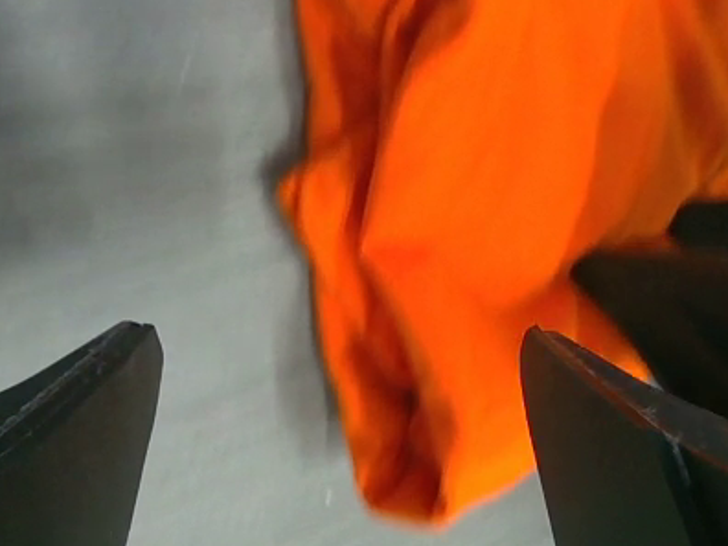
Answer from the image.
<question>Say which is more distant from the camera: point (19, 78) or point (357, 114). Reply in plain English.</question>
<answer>Point (357, 114), it's more distant.</answer>
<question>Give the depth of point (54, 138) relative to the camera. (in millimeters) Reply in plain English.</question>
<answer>Its depth is about 158 mm.</answer>
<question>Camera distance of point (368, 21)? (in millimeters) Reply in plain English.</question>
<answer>Depth: 168 mm.</answer>
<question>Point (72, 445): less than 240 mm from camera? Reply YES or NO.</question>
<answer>YES</answer>
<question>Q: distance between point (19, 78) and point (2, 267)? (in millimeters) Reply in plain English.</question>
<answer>Around 43 mm.</answer>
